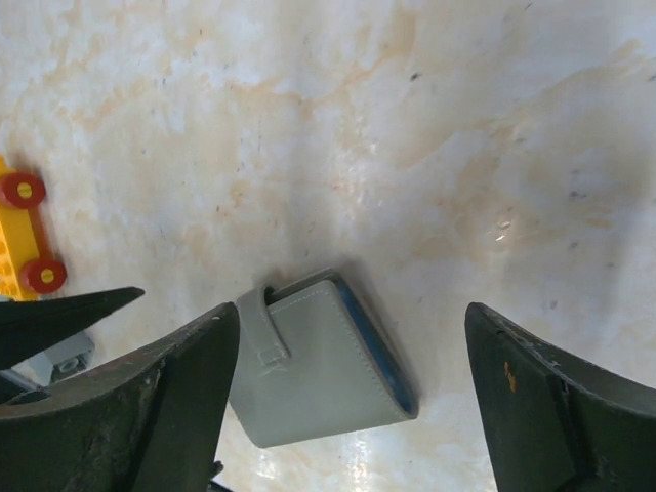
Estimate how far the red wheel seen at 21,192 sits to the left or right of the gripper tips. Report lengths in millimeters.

left by 239 mm

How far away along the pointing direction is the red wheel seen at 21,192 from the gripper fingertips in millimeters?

about 152 mm

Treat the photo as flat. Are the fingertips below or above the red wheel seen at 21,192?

below

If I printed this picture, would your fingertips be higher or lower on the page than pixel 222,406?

higher

